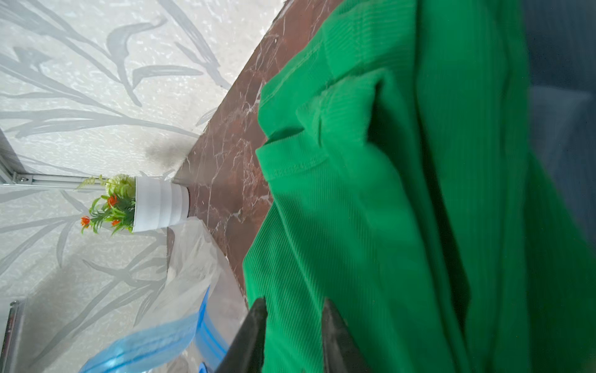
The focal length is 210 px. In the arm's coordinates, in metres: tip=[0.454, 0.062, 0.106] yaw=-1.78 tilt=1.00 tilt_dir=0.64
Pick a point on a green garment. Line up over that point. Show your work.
Green garment: pixel (425, 65)
Spot straight below the gripper: (326, 295)
Gap right in the image ≈ 0.053 m
Gap up in the image ≈ 0.093 m
Image right, in the arm's axes = (cos(yaw), sin(yaw)) = (cos(-1.78), sin(-1.78)) = (-0.208, -0.978)
Image up, in the arm's axes = (-sin(yaw), cos(yaw)) = (0.978, -0.208)
Move = gap right × image right + gap up × image up = 0.053 × (-0.208, -0.978) + 0.093 × (0.978, -0.208) = (0.080, -0.071) m
Target = tip + move = (0.454, 0.062) + (0.080, -0.071) = (0.534, -0.009) m
Length of the move = √(0.080² + (-0.071)²) = 0.107 m
Lined up already (within 0.02 m)? 0.107 ≥ 0.02, so no
